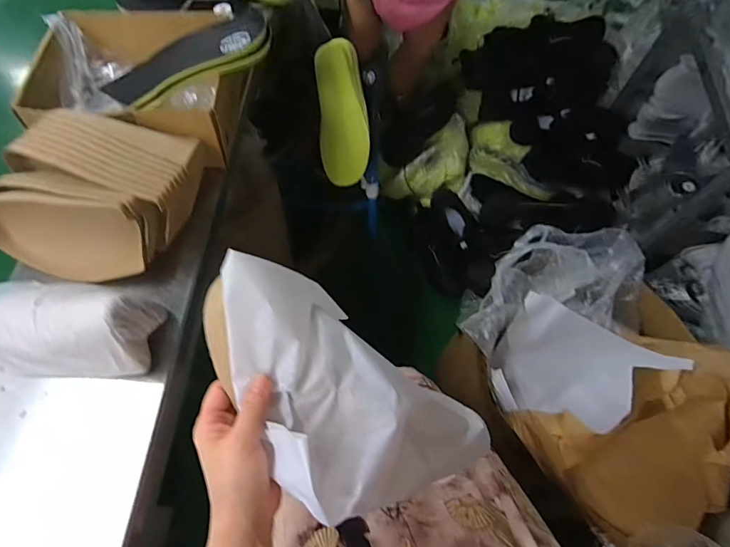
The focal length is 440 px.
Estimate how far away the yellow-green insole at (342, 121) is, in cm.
93.1
